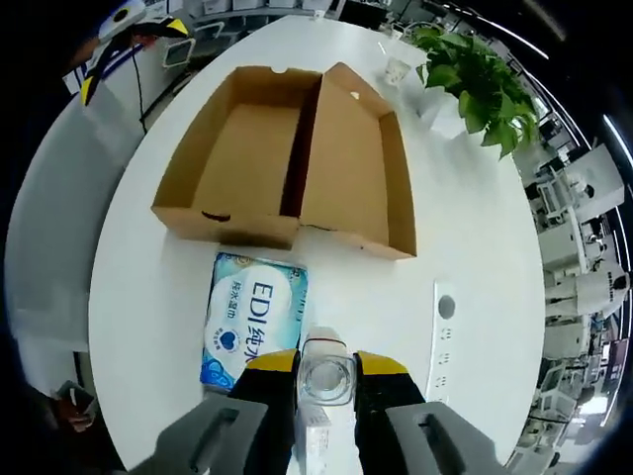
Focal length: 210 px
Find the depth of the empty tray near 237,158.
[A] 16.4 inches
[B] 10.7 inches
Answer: [B]
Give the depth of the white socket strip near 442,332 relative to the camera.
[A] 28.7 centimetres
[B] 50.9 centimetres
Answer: [A]
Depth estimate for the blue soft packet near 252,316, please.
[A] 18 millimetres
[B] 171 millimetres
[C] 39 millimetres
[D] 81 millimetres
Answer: [B]
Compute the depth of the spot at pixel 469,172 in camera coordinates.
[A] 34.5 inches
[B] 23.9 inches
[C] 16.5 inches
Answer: [C]
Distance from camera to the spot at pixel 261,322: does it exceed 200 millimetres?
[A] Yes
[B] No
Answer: [B]
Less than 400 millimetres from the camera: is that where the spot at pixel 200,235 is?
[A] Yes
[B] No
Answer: [A]
